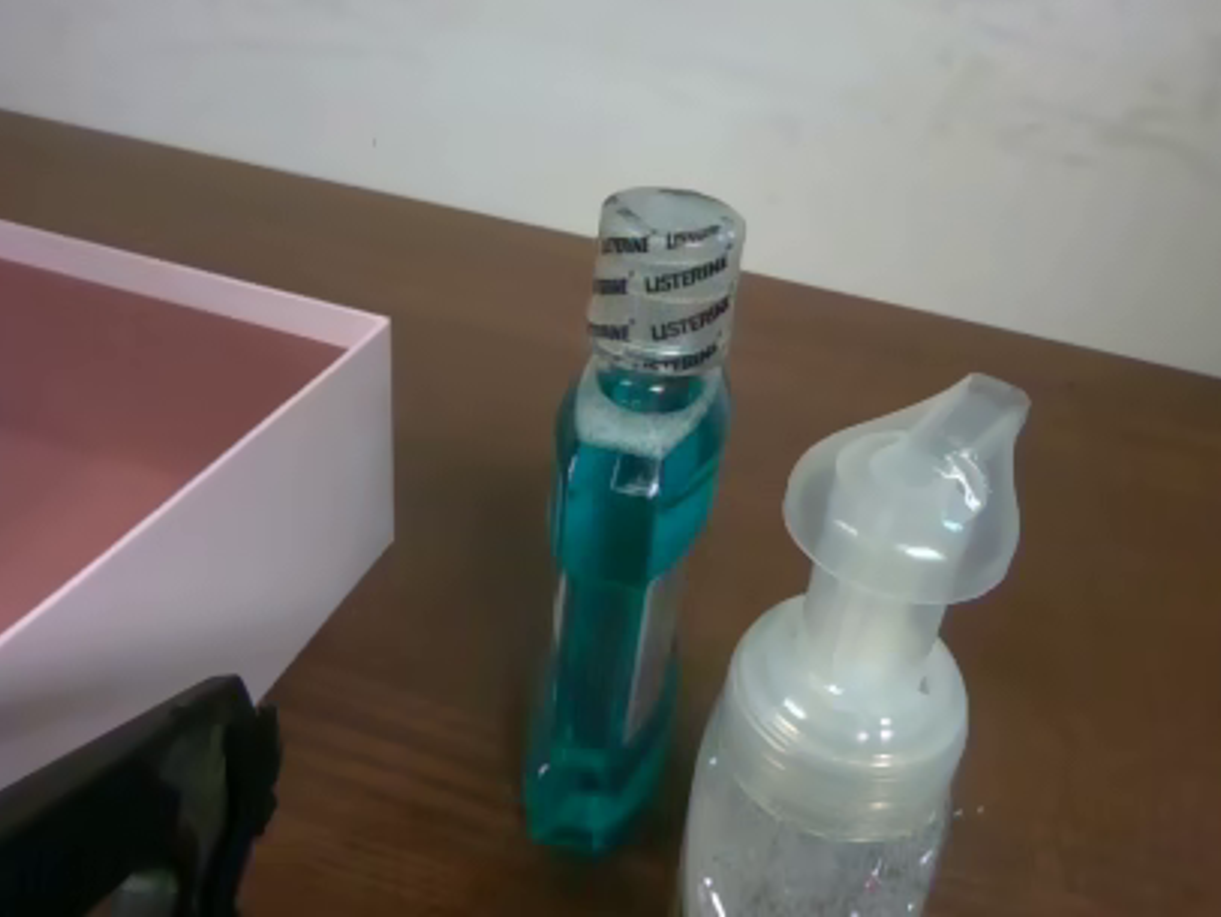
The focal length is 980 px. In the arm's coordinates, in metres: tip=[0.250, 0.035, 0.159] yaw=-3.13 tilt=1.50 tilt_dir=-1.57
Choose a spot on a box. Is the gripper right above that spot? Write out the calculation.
Box: pixel (130, 560)
Where the gripper would land: below the picture
Offset right in the picture ≈ -0.120 m
Offset up in the picture ≈ 0.099 m
Picture right, in the arm's axes = (cos(yaw), sin(yaw)) = (cos(-3.13), sin(-3.13)) = (-1.000, -0.012)
Picture up, in the arm's axes = (-sin(yaw), cos(yaw)) = (0.012, -1.000)
Move = offset right × picture right + offset up × picture up = -0.120 × (-1.000, -0.012) + 0.099 × (0.012, -1.000) = (0.121, -0.098) m
Target = tip + move = (0.250, 0.035) + (0.121, -0.098) = (0.371, -0.063) m
Distance to move = √(0.121² + (-0.098)²) = 0.156 m
Lined up (within 0.02 m)? 0.156 ≥ 0.02, so no
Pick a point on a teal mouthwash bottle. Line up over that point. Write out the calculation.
Teal mouthwash bottle: pixel (648, 404)
Where the gripper would land: below the picture
Offset right in the picture ≈ -0.013 m
Offset up in the picture ≈ 0.114 m
Picture right, in the arm's axes = (cos(yaw), sin(yaw)) = (cos(-3.13), sin(-3.13)) = (-1.000, -0.012)
Picture up, in the arm's axes = (-sin(yaw), cos(yaw)) = (0.012, -1.000)
Move = offset right × picture right + offset up × picture up = -0.013 × (-1.000, -0.012) + 0.114 × (0.012, -1.000) = (0.014, -0.114) m
Target = tip + move = (0.250, 0.035) + (0.014, -0.114) = (0.264, -0.079) m
Distance to move = √(0.014² + (-0.114)²) = 0.115 m
Lined up to begin with (within 0.02 m)? 0.115 ≥ 0.02, so no
